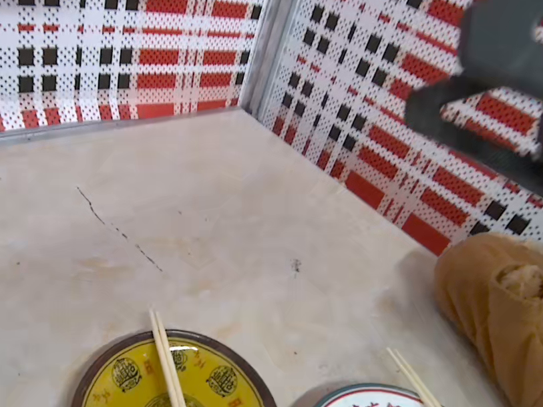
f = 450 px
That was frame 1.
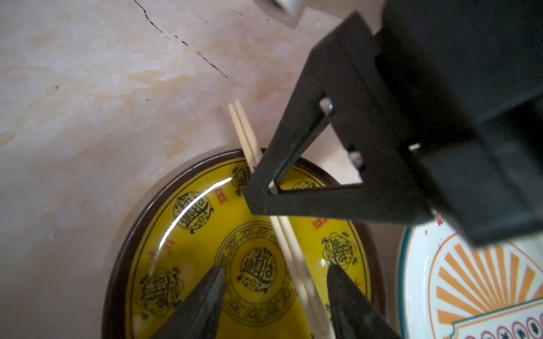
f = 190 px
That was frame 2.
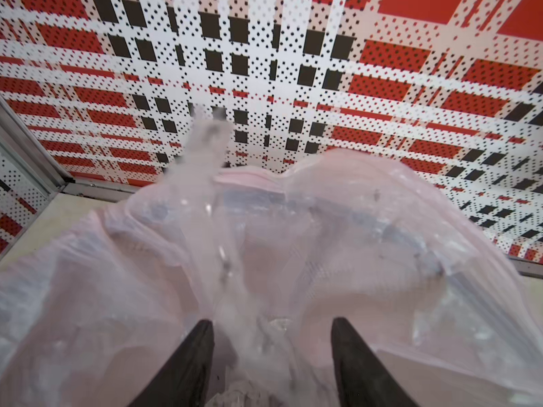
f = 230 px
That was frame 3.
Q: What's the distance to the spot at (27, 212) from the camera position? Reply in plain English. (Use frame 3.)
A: Around 41cm.
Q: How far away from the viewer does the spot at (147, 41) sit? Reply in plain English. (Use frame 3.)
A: 25cm.
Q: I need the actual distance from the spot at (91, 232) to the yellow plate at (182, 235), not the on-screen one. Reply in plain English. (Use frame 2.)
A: My estimate is 5cm.
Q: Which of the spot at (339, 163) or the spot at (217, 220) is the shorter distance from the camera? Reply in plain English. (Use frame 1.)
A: The spot at (217, 220) is closer.
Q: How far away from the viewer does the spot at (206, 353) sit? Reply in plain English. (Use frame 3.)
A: About 9cm.
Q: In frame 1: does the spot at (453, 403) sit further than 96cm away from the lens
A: no
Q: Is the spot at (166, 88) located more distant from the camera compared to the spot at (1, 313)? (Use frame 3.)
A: yes
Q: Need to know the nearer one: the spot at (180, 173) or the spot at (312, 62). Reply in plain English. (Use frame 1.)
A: Going with the spot at (180, 173).
